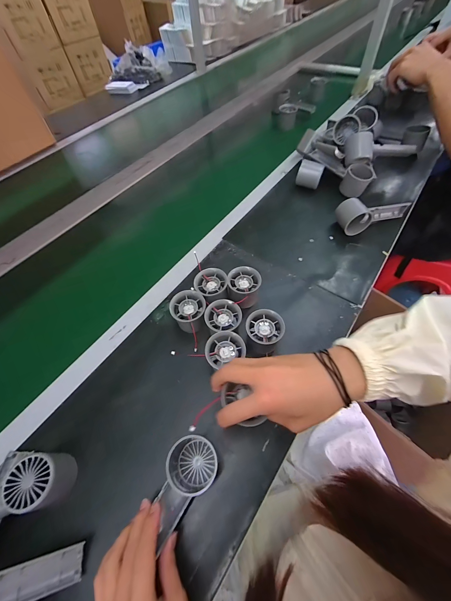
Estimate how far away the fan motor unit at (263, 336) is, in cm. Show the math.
Edge pixels: (265, 308), (265, 356)
Physical size ≈ 7.4 cm
Apparent size = 356 - 308 = 48 px
Focal length ≈ 240 px
Distance from the camera = focal length * physical size / apparent size = 240 * 7.4 / 48 = 37.0 cm
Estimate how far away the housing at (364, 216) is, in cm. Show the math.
Edge pixels: (342, 229), (410, 202)
Physical size ≈ 15.7 cm
Apparent size = sqrt((410 - 342)^2 + (229 - 202)^2) = 73 px
Distance from the camera = focal length * physical size / apparent size = 240 * 15.7 / 73 = 51.6 cm
